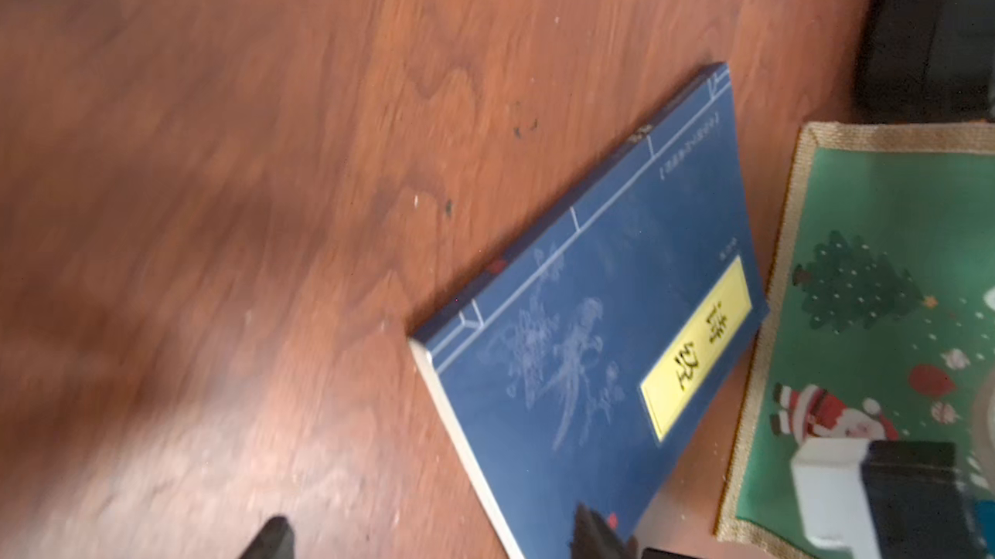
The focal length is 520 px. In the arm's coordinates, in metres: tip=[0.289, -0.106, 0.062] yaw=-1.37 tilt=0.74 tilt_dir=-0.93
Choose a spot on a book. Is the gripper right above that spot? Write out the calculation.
Book: at (575, 360)
Going straight down, the gripper lands at: (317, 416)
Offset right in the picture ≈ 0.095 m
Offset up in the picture ≈ -0.010 m (measured parallel to the ground, though from here the point appears above the landing spot)
Picture right, in the arm's axes = (cos(yaw), sin(yaw)) = (cos(-1.37), sin(-1.37)) = (0.199, -0.980)
Picture up, in the arm's axes = (-sin(yaw), cos(yaw)) = (0.980, 0.199)
Move = offset right × picture right + offset up × picture up = 0.095 × (0.199, -0.980) + (-0.010) × (0.980, 0.199) = (0.009, -0.095) m
Goal = tip + move = (0.289, -0.106) + (0.009, -0.095) = (0.298, -0.201) m
Distance to move = √(0.009² + (-0.095)²) = 0.095 m
Lined up (within 0.02 m)? 0.095 ≥ 0.02, so no
